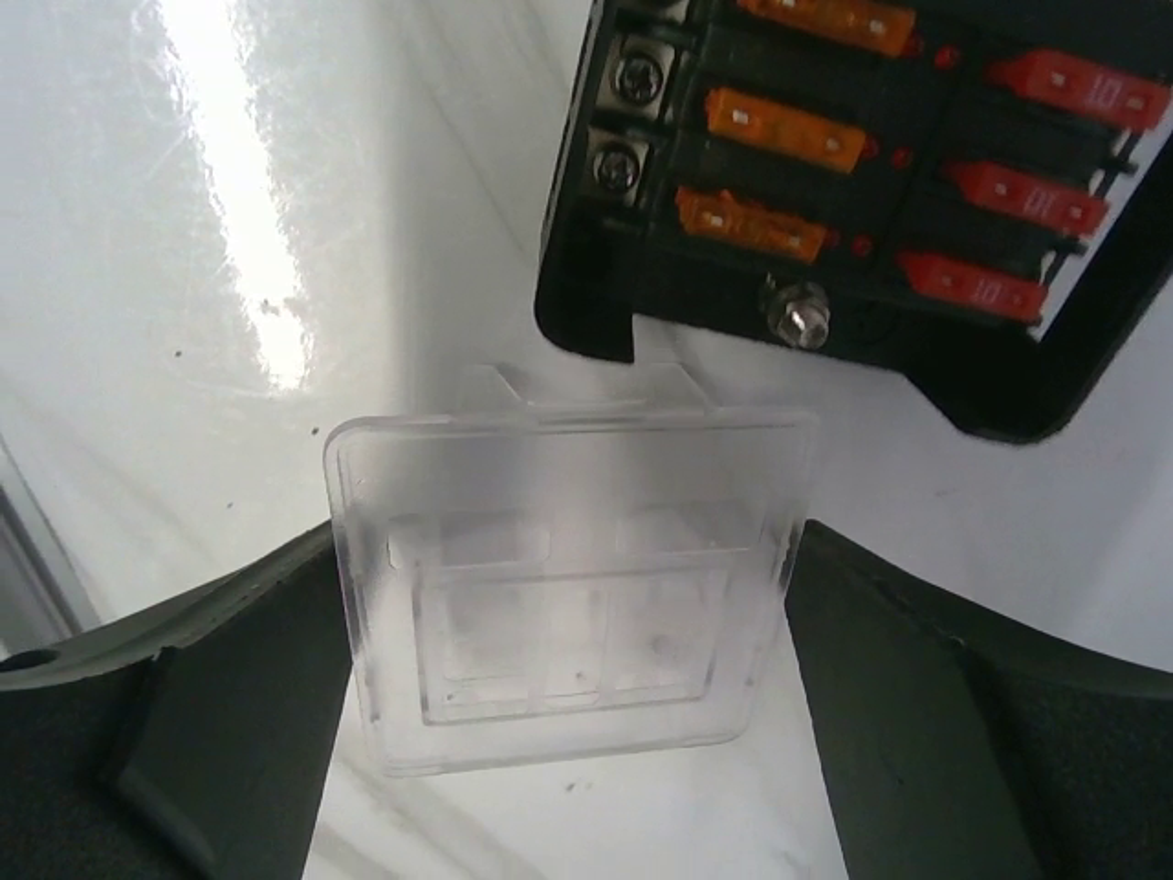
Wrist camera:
Q1. i need the depth for the end orange fuse at column 743, row 224
[cm] No need to be exact. Digits only.
A1. 9

Q2. Figure out the length of the tiny orange fuse at column 752, row 120. [cm] No need to be exact. Digits only.
A2. 2

Q3. Along the viewing direction, how far away is the fuse box at column 922, row 187 in cm? No need to be exact. Digits only.
A3. 9

